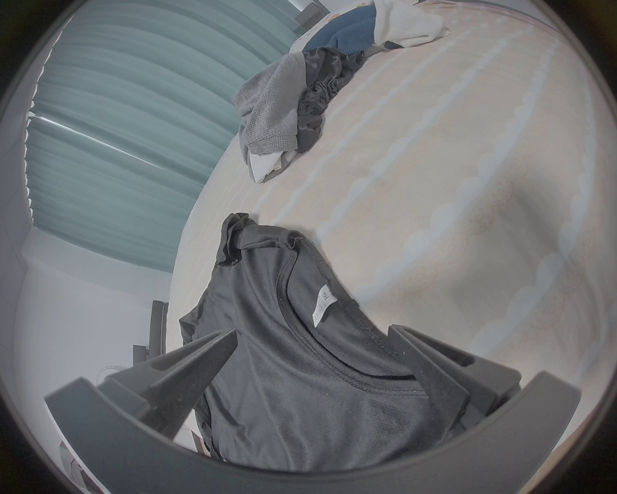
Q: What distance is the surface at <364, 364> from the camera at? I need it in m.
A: roughly 0.102 m
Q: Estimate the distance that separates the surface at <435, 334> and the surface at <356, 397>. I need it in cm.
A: roughly 7.4 cm
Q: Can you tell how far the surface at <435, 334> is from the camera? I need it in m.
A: roughly 0.080 m
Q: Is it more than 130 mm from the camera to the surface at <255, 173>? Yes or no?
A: yes
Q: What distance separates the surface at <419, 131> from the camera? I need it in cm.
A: roughly 11.9 cm
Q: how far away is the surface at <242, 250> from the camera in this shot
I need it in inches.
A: roughly 10.0 in
